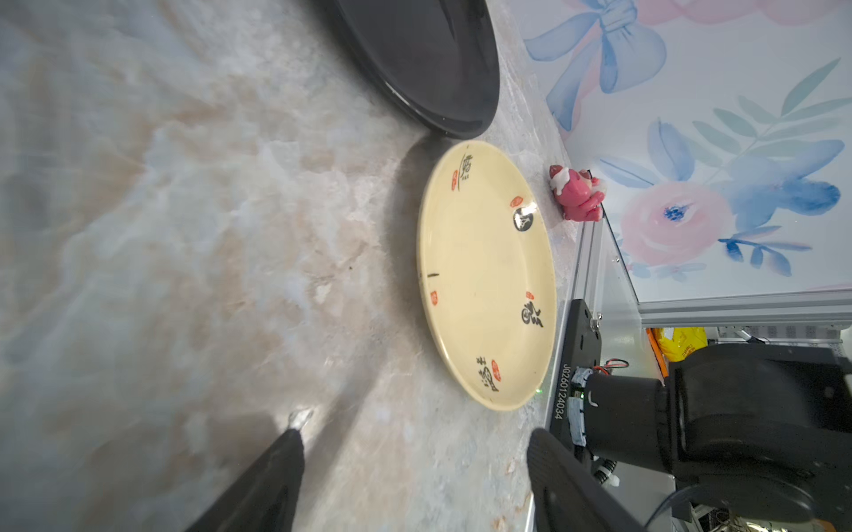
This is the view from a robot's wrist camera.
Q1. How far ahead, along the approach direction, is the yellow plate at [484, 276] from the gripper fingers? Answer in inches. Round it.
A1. 5 inches

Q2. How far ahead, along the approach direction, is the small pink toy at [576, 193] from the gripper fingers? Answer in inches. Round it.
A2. 9 inches

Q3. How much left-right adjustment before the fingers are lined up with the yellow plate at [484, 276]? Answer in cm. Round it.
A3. right: 4 centimeters

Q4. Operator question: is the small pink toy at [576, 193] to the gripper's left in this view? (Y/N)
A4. N

